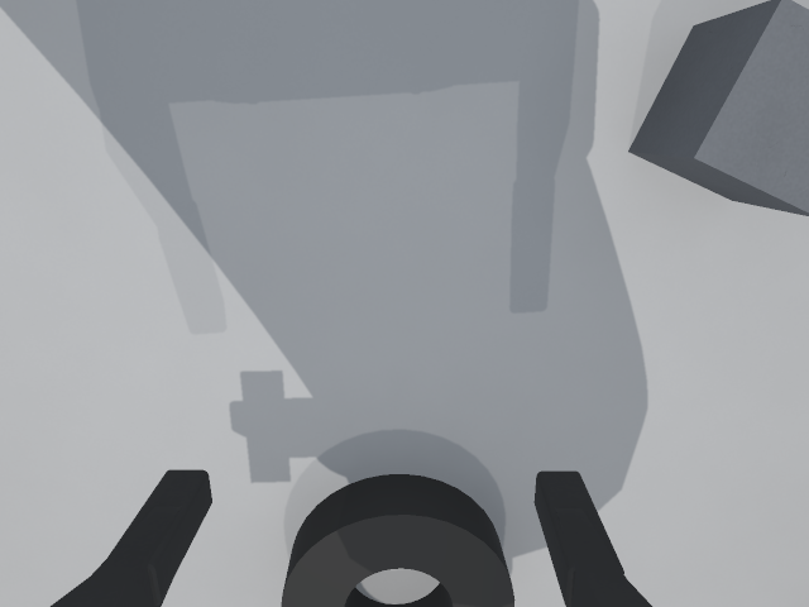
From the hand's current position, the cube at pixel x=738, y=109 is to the right.
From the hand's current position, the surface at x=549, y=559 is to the right.
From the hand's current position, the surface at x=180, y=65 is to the left.
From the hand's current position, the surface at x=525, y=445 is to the right.
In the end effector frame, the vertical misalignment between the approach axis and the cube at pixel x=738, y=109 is 8 cm up.
